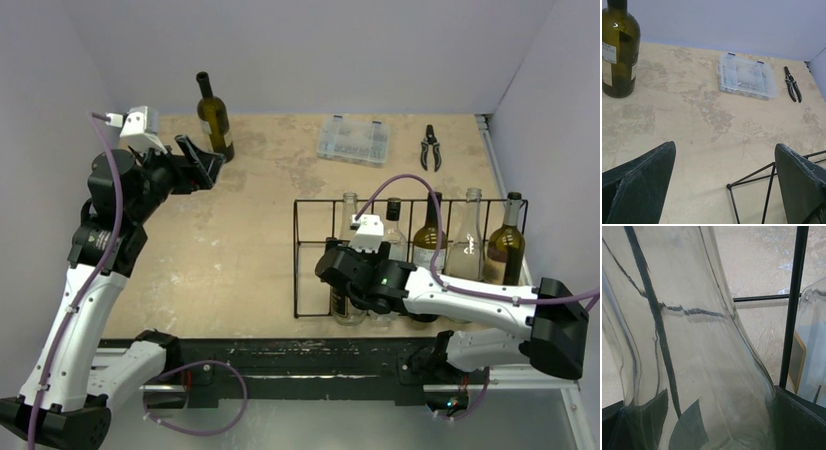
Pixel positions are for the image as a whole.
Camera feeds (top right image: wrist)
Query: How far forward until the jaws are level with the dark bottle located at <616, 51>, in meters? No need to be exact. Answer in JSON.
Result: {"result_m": 0.24}
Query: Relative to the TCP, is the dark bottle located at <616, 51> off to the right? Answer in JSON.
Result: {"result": false}
